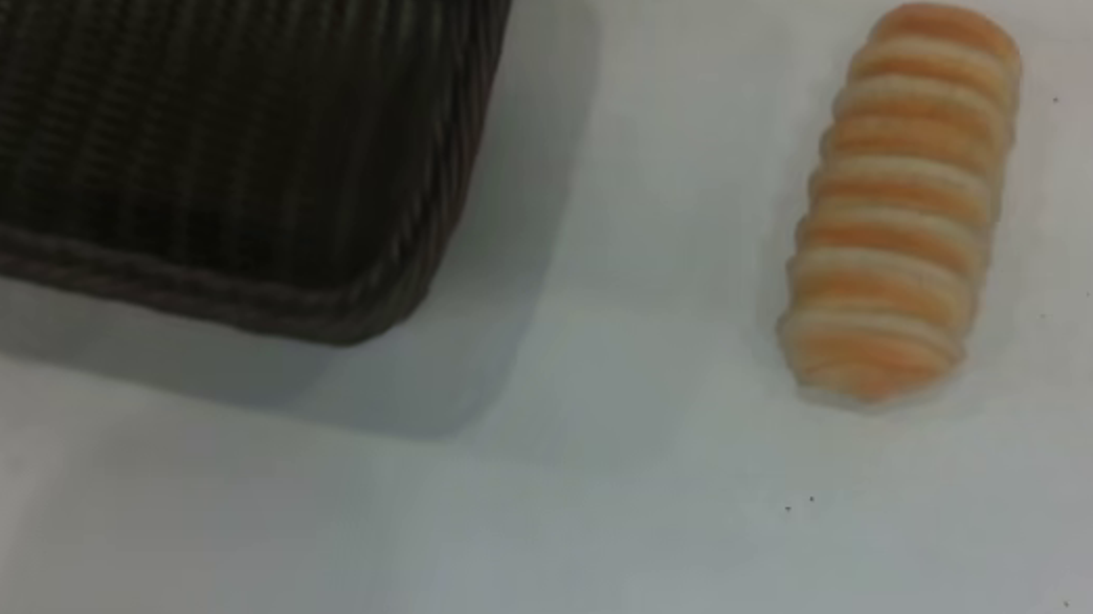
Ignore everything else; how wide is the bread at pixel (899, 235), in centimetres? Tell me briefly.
The span of the bread at pixel (899, 235) from edge to edge is 6.4cm.
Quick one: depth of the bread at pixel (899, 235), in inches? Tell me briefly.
The bread at pixel (899, 235) appears at a camera distance of 16.6in.
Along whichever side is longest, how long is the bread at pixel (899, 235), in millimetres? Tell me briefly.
The object referred to as the bread at pixel (899, 235) is roughly 143mm long.
